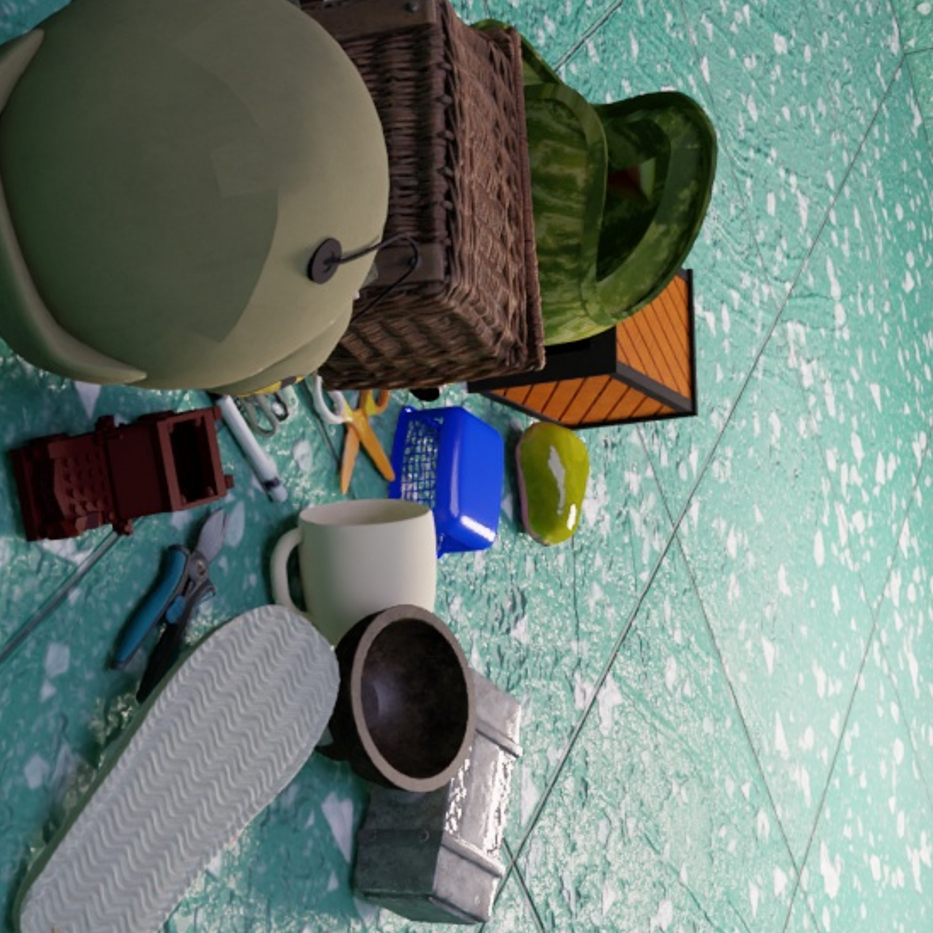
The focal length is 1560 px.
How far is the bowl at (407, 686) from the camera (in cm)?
104.1
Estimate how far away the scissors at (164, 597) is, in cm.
100.0
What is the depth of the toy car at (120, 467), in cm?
96.0
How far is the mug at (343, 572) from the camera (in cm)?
110.9
